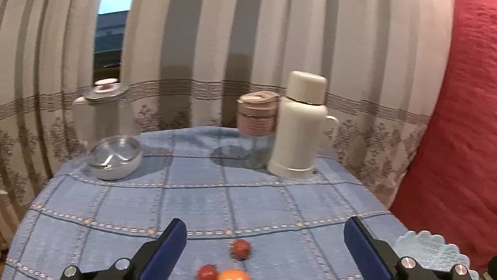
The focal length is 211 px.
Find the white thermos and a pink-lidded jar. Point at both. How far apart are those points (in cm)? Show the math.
White thermos: at (299, 126), depth ~ 45.0 cm
Pink-lidded jar: at (257, 115), depth ~ 44.6 cm
Difference across the image ~ 9.4 cm
Depth difference = 45.0 - 44.6 = 0.4 cm
Total distance = sqrt(difference across the image**2 + depth difference**2) = sqrt(9.4**2 + 0.4**2) = 9.4 cm
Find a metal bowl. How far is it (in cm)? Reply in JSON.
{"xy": [115, 157], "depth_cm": 39.4}
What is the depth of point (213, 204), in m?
0.37
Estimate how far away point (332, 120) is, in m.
0.48
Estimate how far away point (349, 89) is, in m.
0.67
